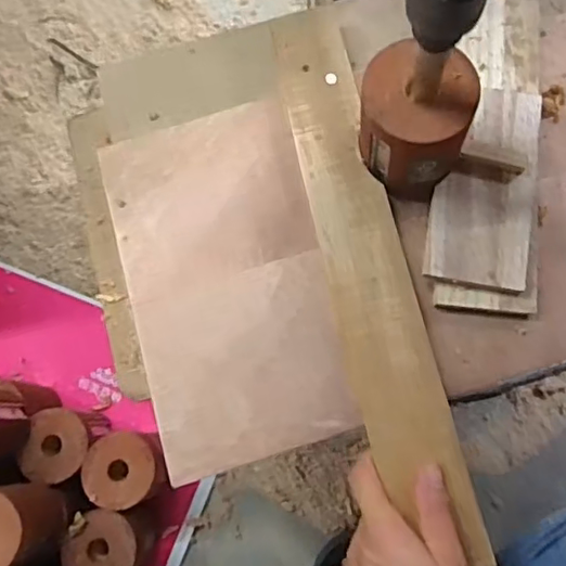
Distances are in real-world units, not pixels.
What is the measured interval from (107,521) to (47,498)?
7.3 cm

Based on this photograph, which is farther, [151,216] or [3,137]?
[3,137]

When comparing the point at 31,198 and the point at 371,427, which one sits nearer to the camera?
the point at 371,427

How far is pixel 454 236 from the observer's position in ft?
1.492

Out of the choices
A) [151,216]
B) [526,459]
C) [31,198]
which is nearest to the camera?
[151,216]

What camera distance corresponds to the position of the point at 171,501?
0.765 meters

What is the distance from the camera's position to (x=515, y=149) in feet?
1.525

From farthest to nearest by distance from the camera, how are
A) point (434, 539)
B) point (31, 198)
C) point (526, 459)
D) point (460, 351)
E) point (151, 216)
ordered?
point (31, 198) → point (526, 459) → point (151, 216) → point (460, 351) → point (434, 539)

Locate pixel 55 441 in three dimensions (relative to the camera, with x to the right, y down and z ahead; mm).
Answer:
(-248, 173, 715)

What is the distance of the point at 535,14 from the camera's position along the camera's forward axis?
19.71 inches

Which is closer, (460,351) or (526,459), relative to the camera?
(460,351)

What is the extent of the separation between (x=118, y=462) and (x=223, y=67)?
0.434 metres

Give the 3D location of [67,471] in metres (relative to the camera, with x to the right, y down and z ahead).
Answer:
(-0.232, 0.203, 0.707)

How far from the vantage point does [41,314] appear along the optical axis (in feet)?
2.723

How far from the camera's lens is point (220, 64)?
527 millimetres

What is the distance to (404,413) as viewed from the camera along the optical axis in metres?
0.442

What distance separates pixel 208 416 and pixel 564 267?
0.958ft

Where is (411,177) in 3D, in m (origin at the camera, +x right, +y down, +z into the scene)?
(0.097, -0.080, 0.452)

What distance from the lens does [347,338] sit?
46.1cm

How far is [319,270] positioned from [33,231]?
51.3 centimetres

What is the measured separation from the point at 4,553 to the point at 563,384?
25.24 inches

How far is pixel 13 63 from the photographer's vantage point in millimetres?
910

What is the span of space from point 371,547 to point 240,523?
0.394 meters
